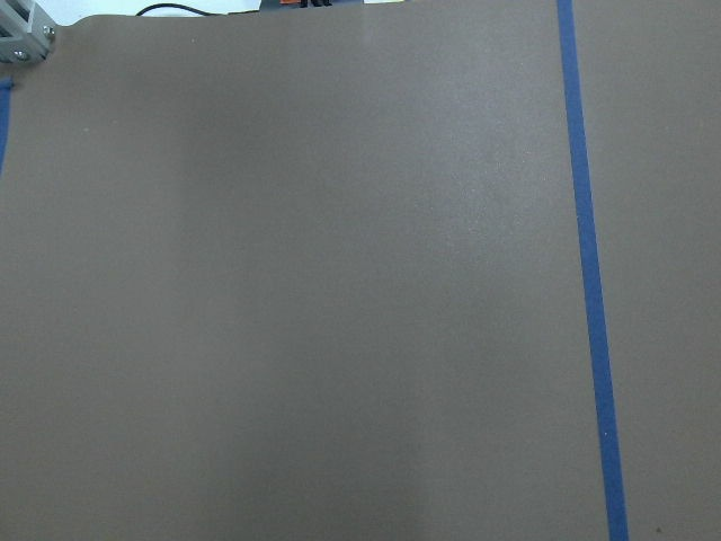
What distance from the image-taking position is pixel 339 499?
0.967ft

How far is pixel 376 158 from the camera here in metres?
0.343

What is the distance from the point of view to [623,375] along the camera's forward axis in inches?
11.67

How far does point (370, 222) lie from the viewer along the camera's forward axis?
13.10 inches

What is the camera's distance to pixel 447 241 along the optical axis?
32.5 cm

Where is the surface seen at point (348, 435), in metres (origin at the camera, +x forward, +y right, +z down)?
(0.303, -0.007, 0.097)

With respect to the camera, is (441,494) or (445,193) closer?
(441,494)

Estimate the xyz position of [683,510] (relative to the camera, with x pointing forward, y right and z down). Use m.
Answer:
(0.277, 0.173, 0.130)

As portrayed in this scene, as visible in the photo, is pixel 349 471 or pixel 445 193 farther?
pixel 445 193

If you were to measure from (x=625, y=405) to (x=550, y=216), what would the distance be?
11.7cm

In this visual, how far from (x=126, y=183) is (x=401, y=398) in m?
0.234

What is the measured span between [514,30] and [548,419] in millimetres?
256

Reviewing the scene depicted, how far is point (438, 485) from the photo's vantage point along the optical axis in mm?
292

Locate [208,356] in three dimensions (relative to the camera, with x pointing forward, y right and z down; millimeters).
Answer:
(322, -94, 55)

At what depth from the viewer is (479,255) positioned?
321 millimetres

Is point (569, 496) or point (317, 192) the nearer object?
point (569, 496)

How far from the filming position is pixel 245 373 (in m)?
0.317

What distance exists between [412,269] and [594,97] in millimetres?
165

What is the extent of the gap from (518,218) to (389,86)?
0.412ft

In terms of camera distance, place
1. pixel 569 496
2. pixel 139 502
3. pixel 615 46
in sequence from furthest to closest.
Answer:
1. pixel 615 46
2. pixel 139 502
3. pixel 569 496

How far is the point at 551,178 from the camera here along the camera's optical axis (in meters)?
0.328

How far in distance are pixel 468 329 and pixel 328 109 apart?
0.571 feet

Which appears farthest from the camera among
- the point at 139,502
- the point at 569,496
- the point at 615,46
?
the point at 615,46
